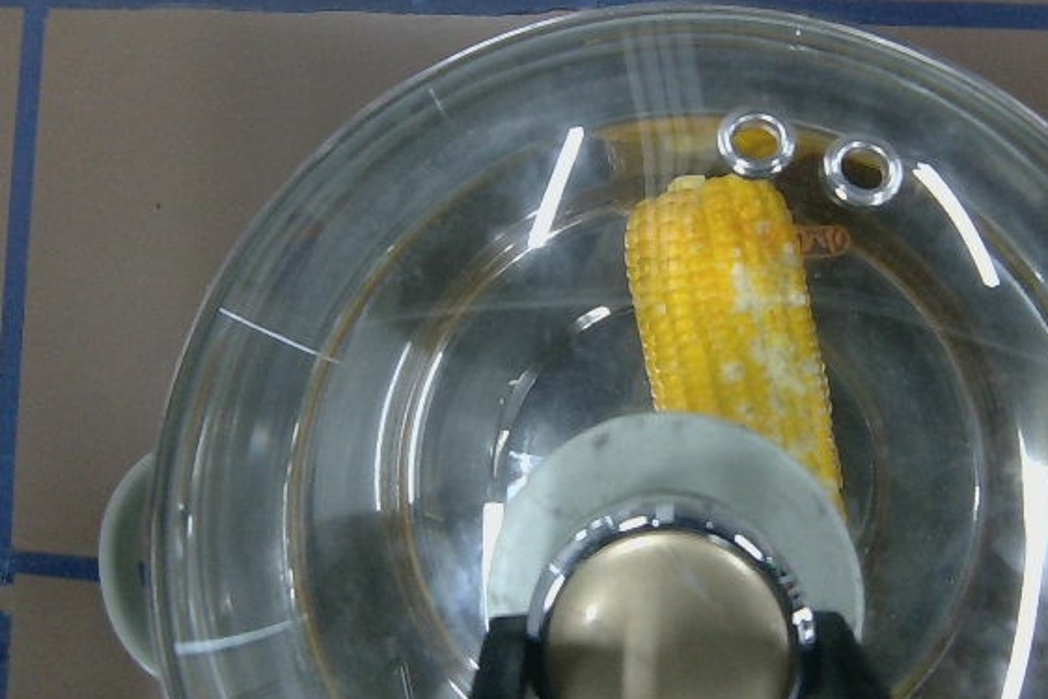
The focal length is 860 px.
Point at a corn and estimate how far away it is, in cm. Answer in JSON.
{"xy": [715, 265], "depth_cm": 23.8}
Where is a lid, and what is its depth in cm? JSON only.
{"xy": [892, 269], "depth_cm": 24.6}
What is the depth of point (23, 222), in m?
0.360
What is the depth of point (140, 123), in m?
0.355
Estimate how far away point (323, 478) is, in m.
0.228
